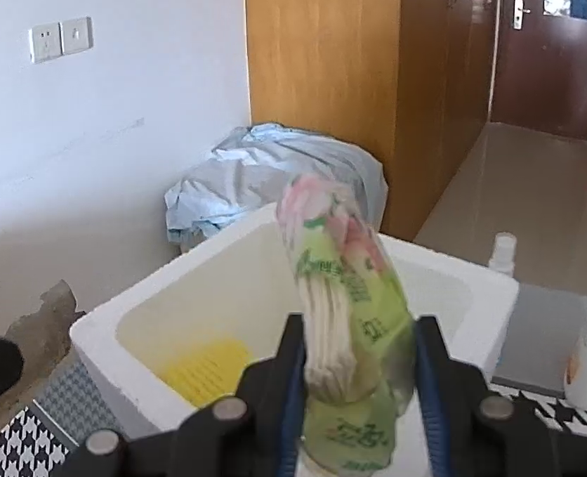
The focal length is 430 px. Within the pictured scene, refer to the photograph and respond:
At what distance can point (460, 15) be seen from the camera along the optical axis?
1.803 meters

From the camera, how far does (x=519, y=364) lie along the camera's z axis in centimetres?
35.1

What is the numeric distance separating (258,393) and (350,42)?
137.3 centimetres

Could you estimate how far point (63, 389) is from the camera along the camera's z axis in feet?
1.198

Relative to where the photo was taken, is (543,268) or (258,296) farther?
(543,268)

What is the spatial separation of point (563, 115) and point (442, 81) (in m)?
2.065

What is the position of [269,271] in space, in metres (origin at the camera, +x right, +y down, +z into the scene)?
(-0.017, 0.023, 0.295)

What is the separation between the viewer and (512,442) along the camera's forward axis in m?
0.064

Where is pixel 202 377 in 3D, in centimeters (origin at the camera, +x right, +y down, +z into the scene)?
(-5.8, 8.5, 25.3)

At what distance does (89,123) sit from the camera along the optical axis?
104.2cm

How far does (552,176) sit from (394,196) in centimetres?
161.6

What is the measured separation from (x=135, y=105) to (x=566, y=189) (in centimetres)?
241.9

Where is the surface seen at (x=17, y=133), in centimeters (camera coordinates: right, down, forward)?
(-68.1, -23.8, 86.8)

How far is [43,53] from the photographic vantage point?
0.856m

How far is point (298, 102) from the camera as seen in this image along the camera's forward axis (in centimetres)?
150.0

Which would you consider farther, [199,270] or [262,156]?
[262,156]

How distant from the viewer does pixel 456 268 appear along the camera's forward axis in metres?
0.230

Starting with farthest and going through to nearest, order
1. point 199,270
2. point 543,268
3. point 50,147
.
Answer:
point 543,268 → point 50,147 → point 199,270

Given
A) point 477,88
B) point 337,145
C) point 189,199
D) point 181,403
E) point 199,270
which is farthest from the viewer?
point 477,88

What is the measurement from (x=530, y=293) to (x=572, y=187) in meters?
2.388

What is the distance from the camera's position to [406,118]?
142.9cm

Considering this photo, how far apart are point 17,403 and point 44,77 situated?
2.851 ft

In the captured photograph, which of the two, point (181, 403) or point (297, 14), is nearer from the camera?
point (181, 403)
